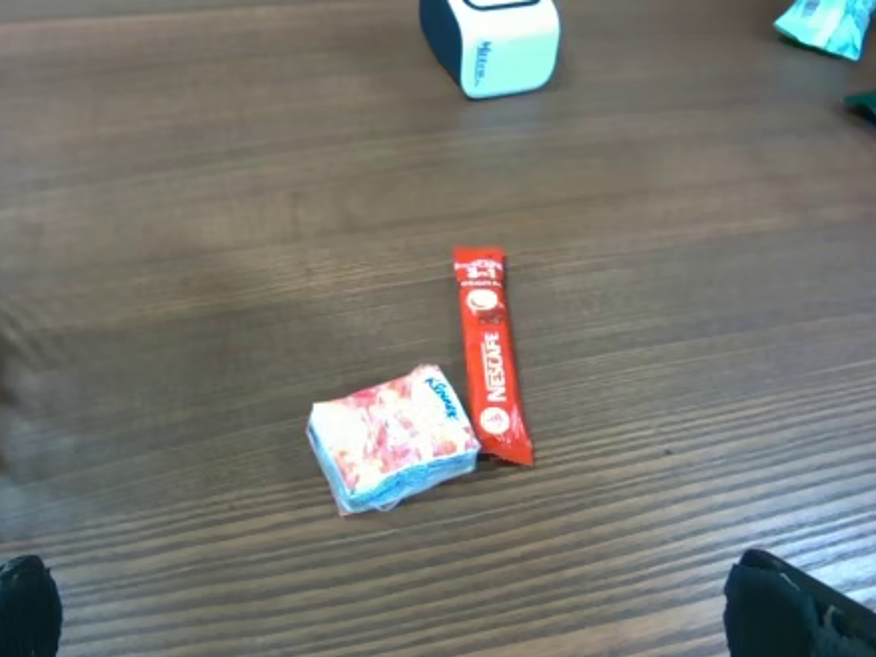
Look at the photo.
Would a 3cm slot accommodate the package near (x=390, y=436) widthwise? Write 1 for yes and 0 for no.
Answer:
0
In terms of depth, which comes first from the camera: the package near (x=390, y=436) or the red-and-white packet?
Answer:
The package
